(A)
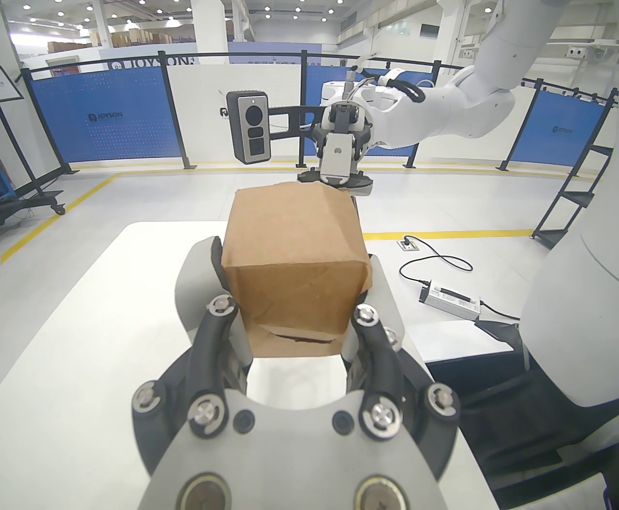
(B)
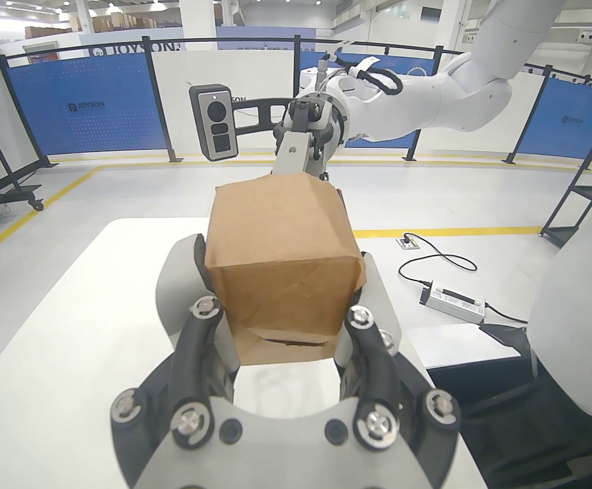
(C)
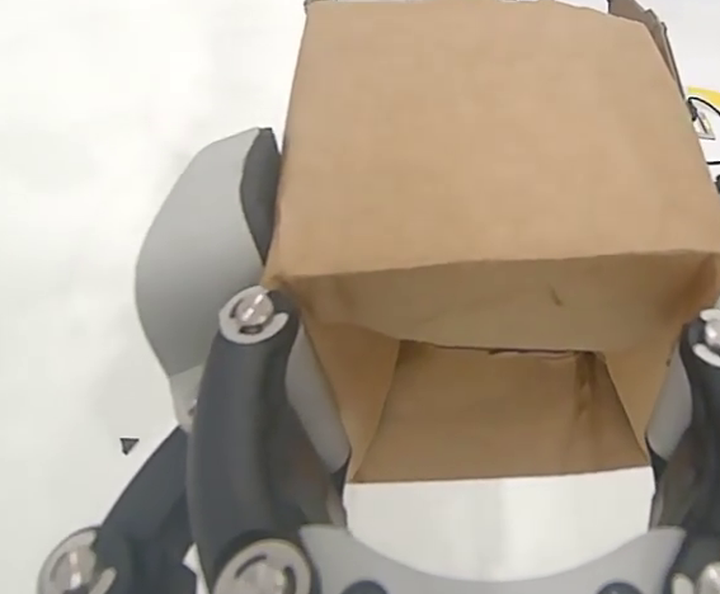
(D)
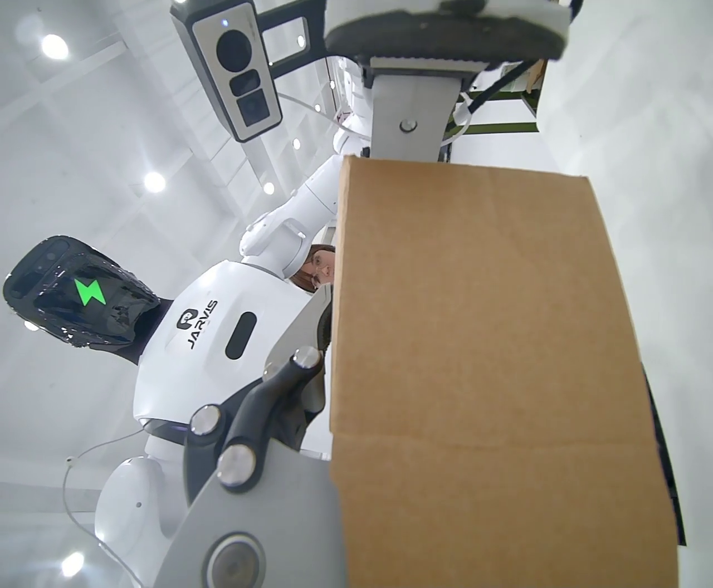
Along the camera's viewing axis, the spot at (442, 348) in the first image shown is 0.62 metres out.
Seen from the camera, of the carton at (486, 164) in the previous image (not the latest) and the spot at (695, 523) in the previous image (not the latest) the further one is the carton at (486, 164) in the previous image (not the latest).
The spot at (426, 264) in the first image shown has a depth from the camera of 1.48 metres.
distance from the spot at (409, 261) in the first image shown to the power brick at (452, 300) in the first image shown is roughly 0.41 metres
